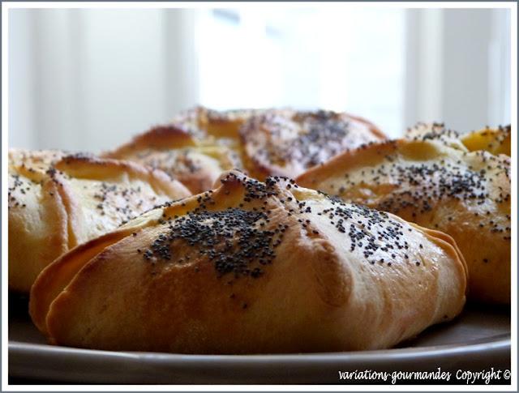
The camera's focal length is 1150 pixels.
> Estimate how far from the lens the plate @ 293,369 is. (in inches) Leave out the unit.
10.6
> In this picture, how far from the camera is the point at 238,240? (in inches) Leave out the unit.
12.0
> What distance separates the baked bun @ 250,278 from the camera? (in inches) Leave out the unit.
11.6
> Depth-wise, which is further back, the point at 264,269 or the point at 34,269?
point at 34,269
